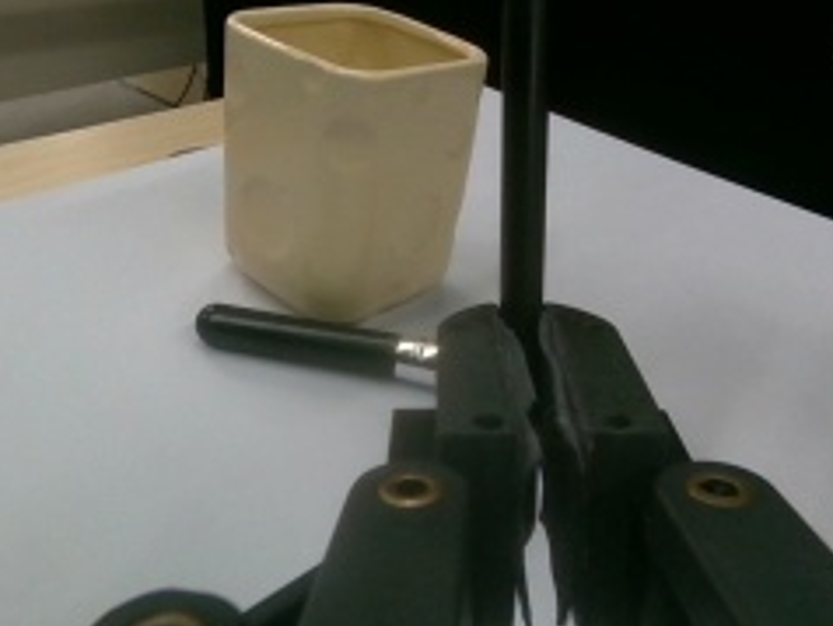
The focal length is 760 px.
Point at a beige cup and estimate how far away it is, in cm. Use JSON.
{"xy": [351, 85], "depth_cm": 25.4}
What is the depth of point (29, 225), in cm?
34.2
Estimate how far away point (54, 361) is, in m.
0.27
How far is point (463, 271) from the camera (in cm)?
37.5
